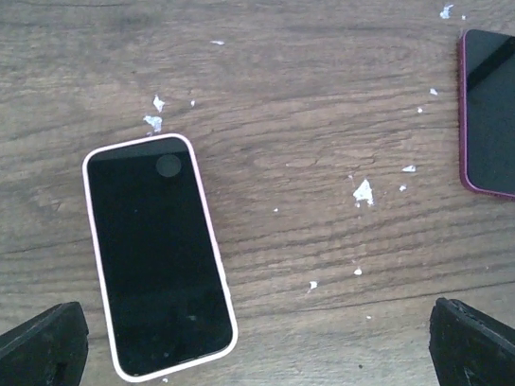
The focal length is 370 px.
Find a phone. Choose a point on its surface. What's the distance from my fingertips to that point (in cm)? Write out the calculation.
Where the fingertips would meet: pixel (257, 323), depth: about 9.5 cm
Phone: pixel (164, 289), depth: about 23.1 cm
Ahead = object depth - fingertip depth = 23.1 - 9.5 = 13.6 cm
Right of the fingertips: about -5.8 cm
Down from the fingertips: about 2.8 cm
Straight-line distance = sqrt(ahead^2 + right^2 + down^2) = sqrt(13.6^2 + (-5.8)^2 + 2.8^2) = 15.0 cm
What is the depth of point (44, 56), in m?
0.28
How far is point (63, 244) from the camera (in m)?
0.24
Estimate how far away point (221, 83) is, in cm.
29.1
